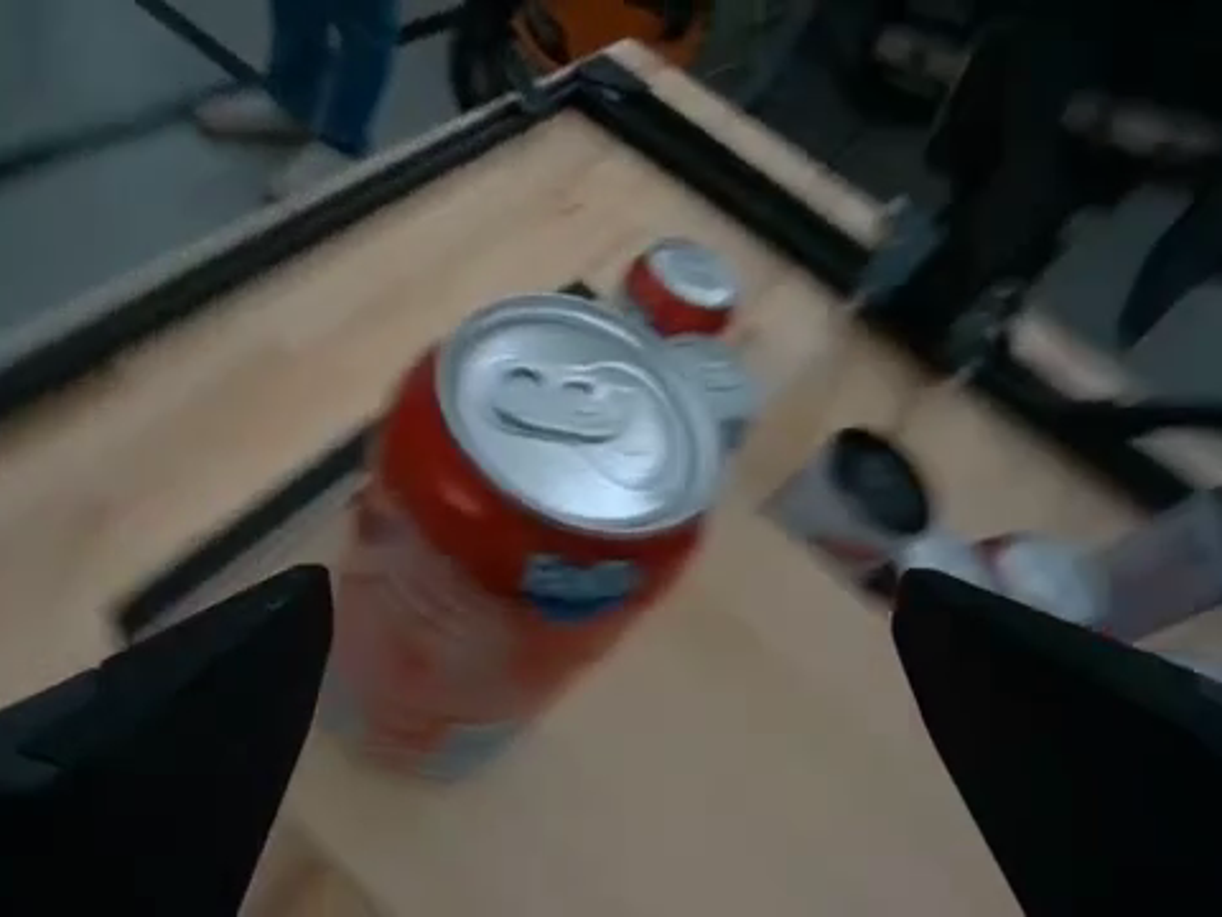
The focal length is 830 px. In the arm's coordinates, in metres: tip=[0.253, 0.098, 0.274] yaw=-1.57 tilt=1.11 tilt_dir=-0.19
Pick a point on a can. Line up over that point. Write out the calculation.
Can: pixel (538, 492)
Where the gripper would land: (391, 877)
Gap right in the image ≈ -0.009 m (measured in the arm's xy plane; from this camera angle, the point appears right of the landing spot)
Gap up in the image ≈ 0.025 m
Image right, in the arm's axes = (cos(yaw), sin(yaw)) = (cos(-1.57), sin(-1.57)) = (0.001, -1.000)
Image up, in the arm's axes = (-sin(yaw), cos(yaw)) = (1.000, 0.001)
Move = gap right × image right + gap up × image up = -0.009 × (0.001, -1.000) + 0.025 × (1.000, 0.001) = (0.025, 0.009) m
New position = tip + move = (0.253, 0.098) + (0.025, 0.009) = (0.278, 0.107) m
Length of the move = √(0.025² + 0.009²) = 0.027 m
Lined up to begin with (within 0.02 m)? 0.027 ≥ 0.02, so no
